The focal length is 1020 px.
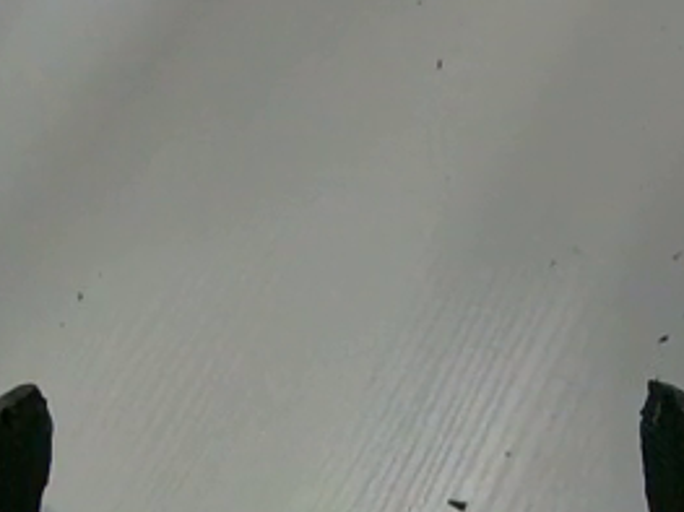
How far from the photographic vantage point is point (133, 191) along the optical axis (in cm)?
39.1

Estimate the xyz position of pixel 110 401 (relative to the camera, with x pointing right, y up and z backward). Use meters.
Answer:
(-0.084, -0.053, -0.371)

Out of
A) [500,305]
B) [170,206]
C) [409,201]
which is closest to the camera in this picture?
[500,305]

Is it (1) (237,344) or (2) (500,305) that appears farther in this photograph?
(1) (237,344)

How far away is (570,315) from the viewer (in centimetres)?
30.9

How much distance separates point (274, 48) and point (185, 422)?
141 mm

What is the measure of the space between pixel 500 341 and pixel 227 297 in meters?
0.101

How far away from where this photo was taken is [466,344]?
320mm

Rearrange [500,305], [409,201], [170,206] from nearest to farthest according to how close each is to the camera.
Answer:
1. [500,305]
2. [409,201]
3. [170,206]

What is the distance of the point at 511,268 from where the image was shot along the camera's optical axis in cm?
32.1

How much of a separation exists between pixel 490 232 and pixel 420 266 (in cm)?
2.6

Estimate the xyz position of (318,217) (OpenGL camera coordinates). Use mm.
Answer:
(-8, 13, -354)

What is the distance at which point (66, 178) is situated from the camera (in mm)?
407

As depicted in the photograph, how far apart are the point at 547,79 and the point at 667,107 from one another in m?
0.040

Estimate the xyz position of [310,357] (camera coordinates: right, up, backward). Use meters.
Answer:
(-0.010, -0.034, -0.342)

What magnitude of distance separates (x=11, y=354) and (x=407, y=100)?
7.19 inches

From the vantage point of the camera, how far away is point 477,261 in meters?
0.326

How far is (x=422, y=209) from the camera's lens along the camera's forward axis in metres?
0.339

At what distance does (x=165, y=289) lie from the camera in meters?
0.373

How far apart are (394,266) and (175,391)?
3.60 inches

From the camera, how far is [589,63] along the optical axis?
0.327m
